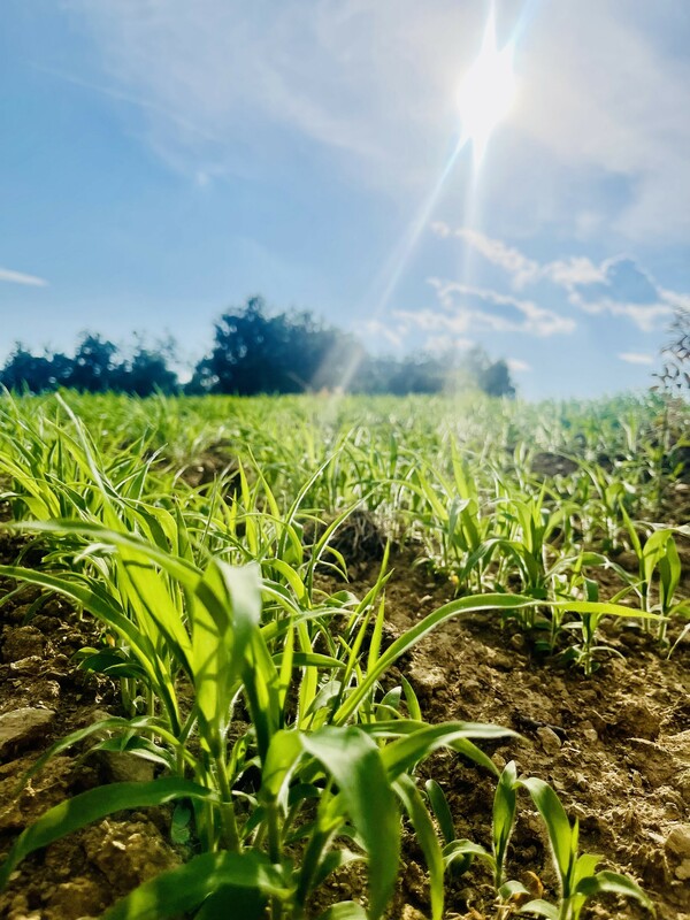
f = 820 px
the green leaf seen at (x=420, y=634) observed depth: 40.6 cm.
the small stone seen at (x=124, y=767) distance from viewpoint: 48.2 cm.
the surface at (x=16, y=735) depth: 49.4 cm.
lens-to-surface at (x=592, y=705) distance: 65.6 cm.
depth of the surface at (x=536, y=743): 59.1 cm.
